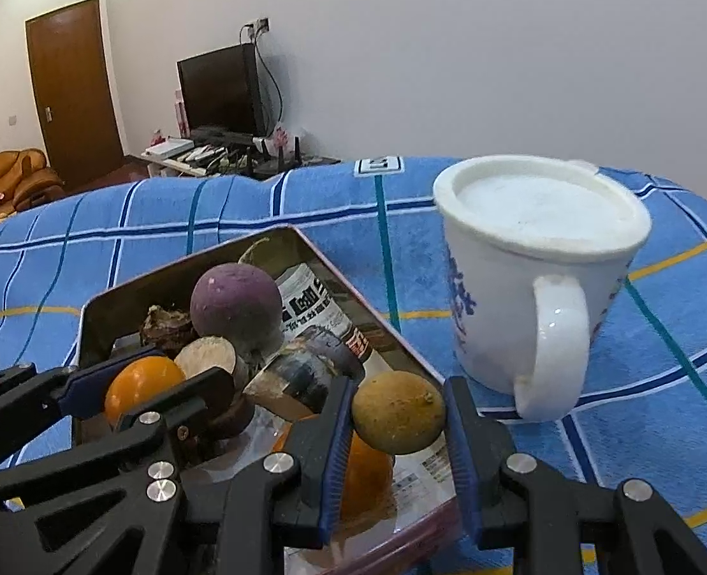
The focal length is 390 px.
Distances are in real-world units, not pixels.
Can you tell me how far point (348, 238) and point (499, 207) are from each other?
132mm

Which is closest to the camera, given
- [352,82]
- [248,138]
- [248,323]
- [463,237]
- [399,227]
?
[463,237]

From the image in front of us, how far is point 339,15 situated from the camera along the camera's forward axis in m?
1.192

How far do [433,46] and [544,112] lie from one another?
40.5 centimetres

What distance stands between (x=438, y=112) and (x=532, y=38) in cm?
40.1

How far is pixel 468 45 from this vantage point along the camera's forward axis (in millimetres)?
947

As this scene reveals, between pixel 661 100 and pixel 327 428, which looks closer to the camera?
pixel 327 428

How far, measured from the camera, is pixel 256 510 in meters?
0.066

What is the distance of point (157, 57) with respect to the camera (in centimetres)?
233.2

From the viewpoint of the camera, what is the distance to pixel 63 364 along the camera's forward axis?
0.723 ft

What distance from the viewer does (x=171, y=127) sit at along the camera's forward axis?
2.615 metres

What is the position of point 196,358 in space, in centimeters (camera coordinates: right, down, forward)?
(-7.5, 3.3, 17.4)

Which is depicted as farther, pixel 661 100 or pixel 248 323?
pixel 661 100

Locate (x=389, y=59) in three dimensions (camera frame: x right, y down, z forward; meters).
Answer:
(0.105, -0.769, 1.157)

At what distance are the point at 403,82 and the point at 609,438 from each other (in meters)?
1.274

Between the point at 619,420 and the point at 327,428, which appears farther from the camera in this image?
the point at 619,420

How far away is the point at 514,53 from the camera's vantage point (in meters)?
0.869

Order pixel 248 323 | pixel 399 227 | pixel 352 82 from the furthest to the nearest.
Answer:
1. pixel 352 82
2. pixel 399 227
3. pixel 248 323

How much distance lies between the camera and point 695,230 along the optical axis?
197 mm

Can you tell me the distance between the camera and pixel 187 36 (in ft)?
6.319

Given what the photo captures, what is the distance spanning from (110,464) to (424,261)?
21.8 centimetres

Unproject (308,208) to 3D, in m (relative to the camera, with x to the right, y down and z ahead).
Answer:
(-0.033, -0.057, 0.280)

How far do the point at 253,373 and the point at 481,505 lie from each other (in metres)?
0.139
